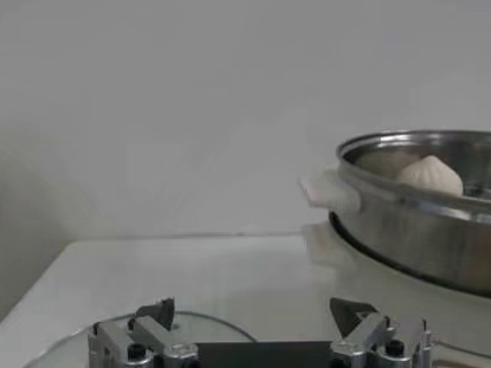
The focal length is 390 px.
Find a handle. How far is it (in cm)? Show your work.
Position in the image: (330, 194)
Endpoints: (303, 191), (356, 191)
Apparent size = 356 - 303 = 53 px
True size ≈ 4.9 cm
Depth = focal length * true size / apparent size = 390 * 4.9 / 53 = 36.1 cm
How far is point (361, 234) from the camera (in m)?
0.35
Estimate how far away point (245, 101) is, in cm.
64.6
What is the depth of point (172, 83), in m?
0.64
